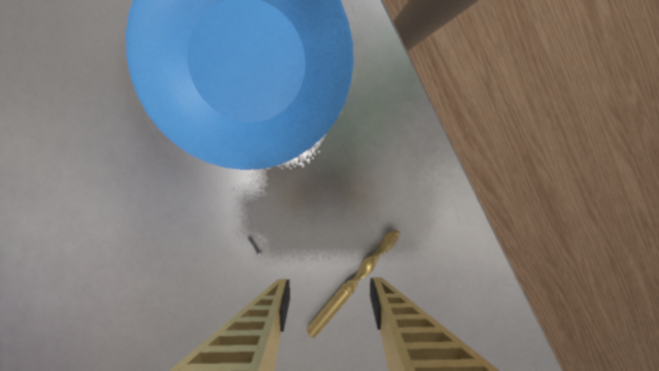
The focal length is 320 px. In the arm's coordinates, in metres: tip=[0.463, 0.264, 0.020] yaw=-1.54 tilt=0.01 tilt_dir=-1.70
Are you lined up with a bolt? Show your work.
Bolt: pixel (254, 246)
Spot straight below the gripper: (328, 237)
Offset right in the image ≈ -0.057 m
Offset up in the image ≈ -0.006 m
Image right, in the arm's axes = (cos(yaw), sin(yaw)) = (cos(-1.54), sin(-1.54)) = (0.031, -1.000)
Image up, in the arm's axes = (-sin(yaw), cos(yaw)) = (1.000, 0.031)
Move = offset right × image right + offset up × image up = -0.057 × (0.031, -1.000) + (-0.006) × (1.000, 0.031) = (-0.008, 0.057) m
Target = tip + move = (0.463, 0.264) + (-0.008, 0.057) = (0.455, 0.321) m
Length of the move = √((-0.008)² + 0.057²) = 0.058 m
Lined up (within 0.02 m)? 0.058 ≥ 0.02, so no
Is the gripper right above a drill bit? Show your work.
Drill bit: pixel (351, 285)
Spot straight below the gripper: (328, 237)
Offset right in the image ≈ 0.018 m
Offset up in the image ≈ -0.039 m
Image right, in the arm's axes = (cos(yaw), sin(yaw)) = (cos(-1.54), sin(-1.54)) = (0.031, -1.000)
Image up, in the arm's axes = (-sin(yaw), cos(yaw)) = (1.000, 0.031)
Move = offset right × image right + offset up × image up = 0.018 × (0.031, -1.000) + (-0.039) × (1.000, 0.031) = (-0.038, -0.019) m
Target = tip + move = (0.463, 0.264) + (-0.038, -0.019) = (0.425, 0.245) m
Length of the move = √((-0.038)² + (-0.019)²) = 0.042 m
Lined up (within 0.02 m)? 0.042 ≥ 0.02, so no
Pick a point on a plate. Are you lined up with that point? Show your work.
Plate: pixel (241, 74)
Spot straight below the gripper: (328, 237)
Offset right in the image ≈ -0.058 m
Offset up in the image ≈ 0.121 m
Image right, in the arm's axes = (cos(yaw), sin(yaw)) = (cos(-1.54), sin(-1.54)) = (0.031, -1.000)
Image up, in the arm's axes = (-sin(yaw), cos(yaw)) = (1.000, 0.031)
Move = offset right × image right + offset up × image up = -0.058 × (0.031, -1.000) + 0.121 × (1.000, 0.031) = (0.119, 0.062) m
Target = tip + move = (0.463, 0.264) + (0.119, 0.062) = (0.582, 0.326) m
Length of the move = √(0.119² + 0.062²) = 0.134 m
Lined up (within 0.02 m)? 0.134 ≥ 0.02, so no
